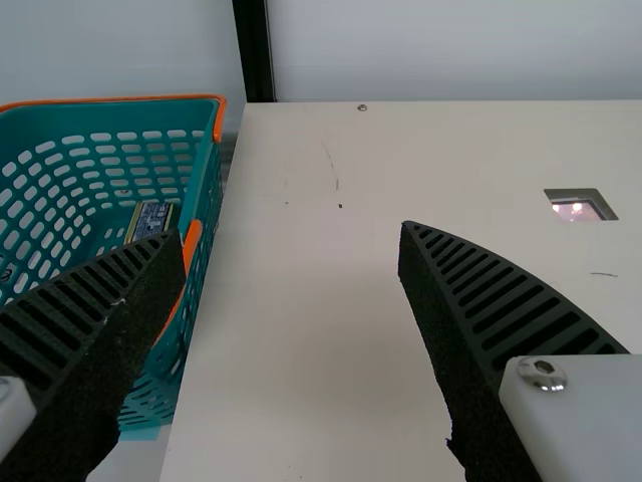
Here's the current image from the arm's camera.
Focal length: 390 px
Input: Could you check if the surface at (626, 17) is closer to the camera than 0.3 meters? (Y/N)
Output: N
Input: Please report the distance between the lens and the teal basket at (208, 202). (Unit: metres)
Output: 0.365
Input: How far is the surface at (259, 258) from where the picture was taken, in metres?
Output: 0.376
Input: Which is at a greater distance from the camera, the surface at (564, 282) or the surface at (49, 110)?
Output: surface at (49, 110)
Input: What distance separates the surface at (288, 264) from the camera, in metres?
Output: 0.371
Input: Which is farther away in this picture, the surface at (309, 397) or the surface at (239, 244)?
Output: surface at (239, 244)
